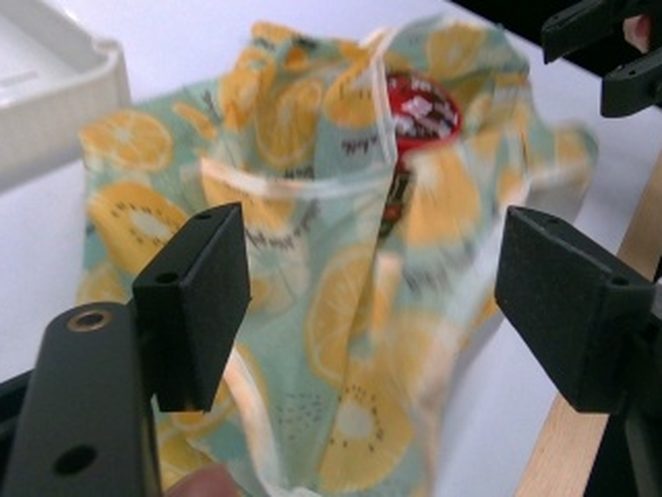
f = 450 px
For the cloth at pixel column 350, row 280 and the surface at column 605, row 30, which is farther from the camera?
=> the surface at column 605, row 30
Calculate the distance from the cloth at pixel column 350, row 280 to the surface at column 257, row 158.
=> 9.8 cm
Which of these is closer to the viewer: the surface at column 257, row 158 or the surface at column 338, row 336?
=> the surface at column 338, row 336
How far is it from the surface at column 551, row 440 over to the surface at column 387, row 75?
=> 19.5 cm
